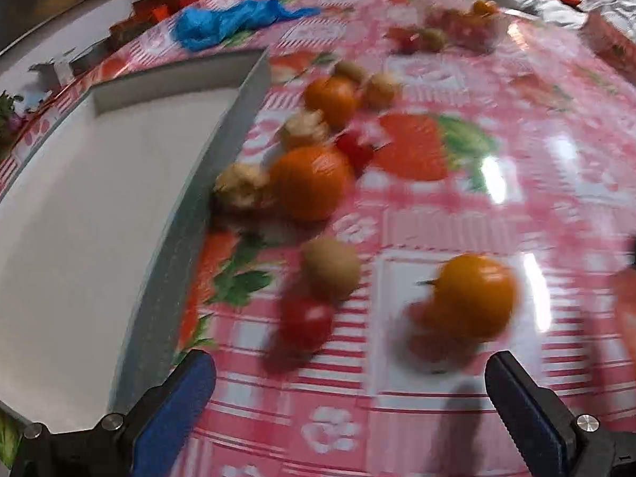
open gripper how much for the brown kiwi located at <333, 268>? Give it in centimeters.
2 centimeters
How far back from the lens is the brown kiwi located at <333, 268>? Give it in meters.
0.12 meters
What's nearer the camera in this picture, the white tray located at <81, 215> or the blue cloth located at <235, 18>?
the white tray
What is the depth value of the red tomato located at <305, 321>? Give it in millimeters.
116 millimeters
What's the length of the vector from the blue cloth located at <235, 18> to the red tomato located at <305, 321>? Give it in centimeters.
43 centimeters
